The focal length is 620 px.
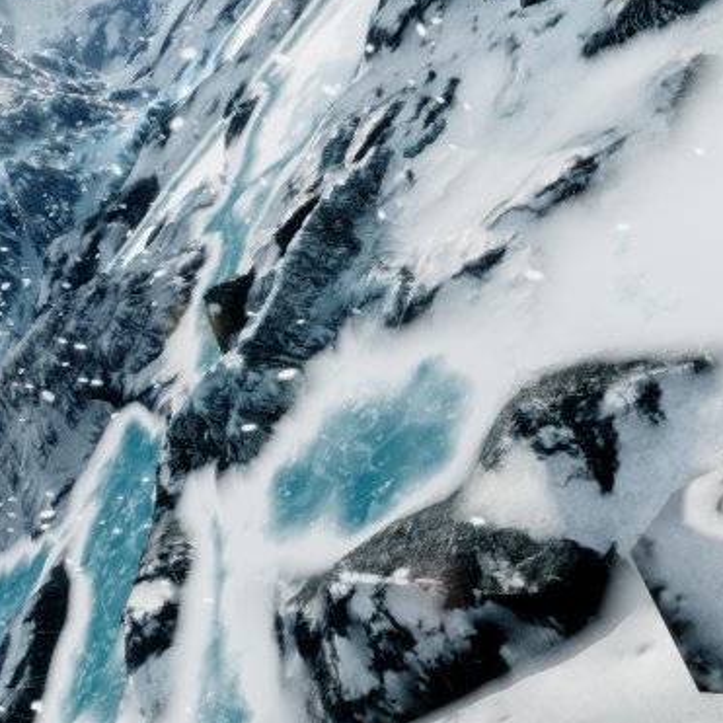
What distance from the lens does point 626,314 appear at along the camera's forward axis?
13.9 feet

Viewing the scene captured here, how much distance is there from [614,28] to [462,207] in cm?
171

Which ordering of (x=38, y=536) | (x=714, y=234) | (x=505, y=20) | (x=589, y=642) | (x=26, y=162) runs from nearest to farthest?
(x=589, y=642), (x=714, y=234), (x=505, y=20), (x=38, y=536), (x=26, y=162)

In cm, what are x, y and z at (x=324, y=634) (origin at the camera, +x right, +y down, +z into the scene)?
(-24, 171, 370)

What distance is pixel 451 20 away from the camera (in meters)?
8.23

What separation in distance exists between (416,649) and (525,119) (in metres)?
4.68

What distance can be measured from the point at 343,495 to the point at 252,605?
3.94 ft

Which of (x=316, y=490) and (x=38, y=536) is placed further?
(x=38, y=536)

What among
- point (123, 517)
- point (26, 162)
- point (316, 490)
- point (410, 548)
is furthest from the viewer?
point (26, 162)

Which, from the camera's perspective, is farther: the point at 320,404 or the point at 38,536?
the point at 38,536

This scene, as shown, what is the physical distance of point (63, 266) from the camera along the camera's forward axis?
17740 millimetres

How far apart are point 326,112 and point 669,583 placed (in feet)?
31.2

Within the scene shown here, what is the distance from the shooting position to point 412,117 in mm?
7317

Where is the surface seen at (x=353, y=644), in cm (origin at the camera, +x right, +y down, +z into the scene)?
(-5, 163, 341)

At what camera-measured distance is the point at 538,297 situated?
4710 mm

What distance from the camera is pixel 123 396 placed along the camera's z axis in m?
9.69

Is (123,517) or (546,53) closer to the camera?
(546,53)

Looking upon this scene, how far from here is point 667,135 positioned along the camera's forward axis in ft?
15.4

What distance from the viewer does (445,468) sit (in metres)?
4.54

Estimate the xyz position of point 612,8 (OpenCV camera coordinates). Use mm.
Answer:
(1965, -2772, 5699)

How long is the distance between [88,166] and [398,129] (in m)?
18.3

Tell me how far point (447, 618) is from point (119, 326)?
339 inches

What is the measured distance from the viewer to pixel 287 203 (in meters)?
8.84
